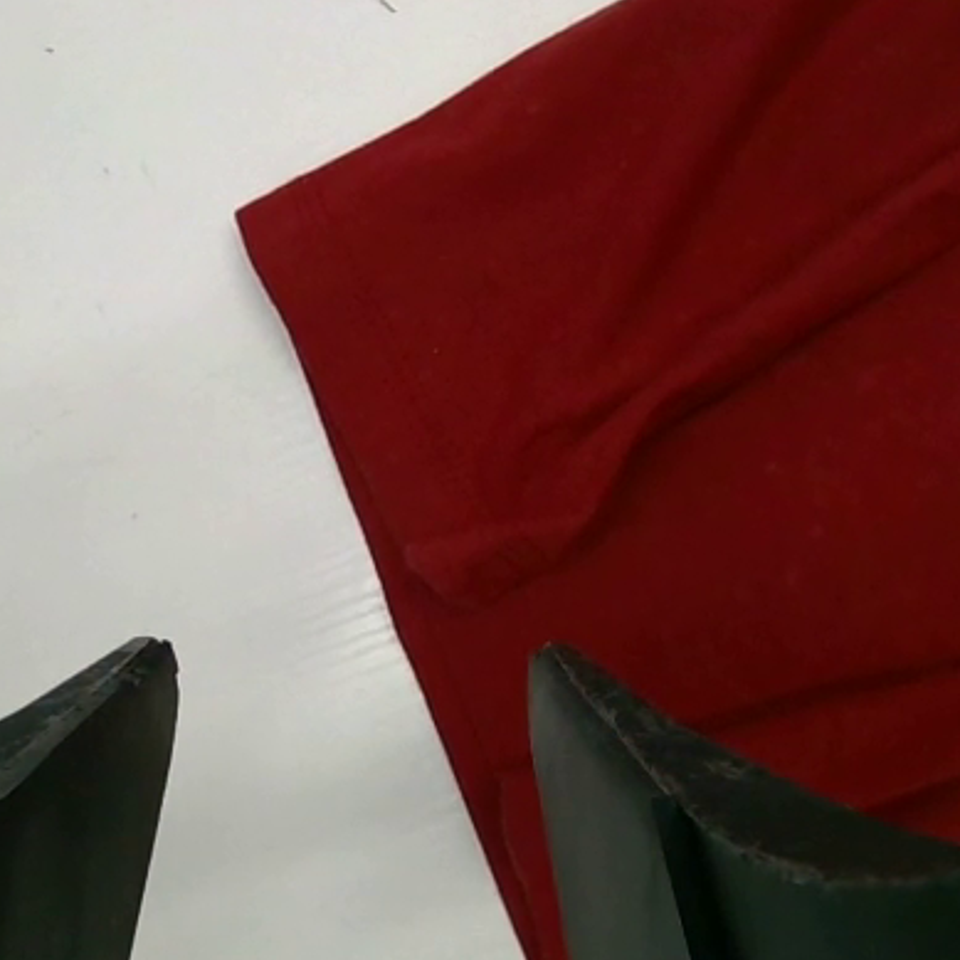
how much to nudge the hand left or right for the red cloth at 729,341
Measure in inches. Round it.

3 in right.

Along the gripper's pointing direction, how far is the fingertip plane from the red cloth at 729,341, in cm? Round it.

10 cm.

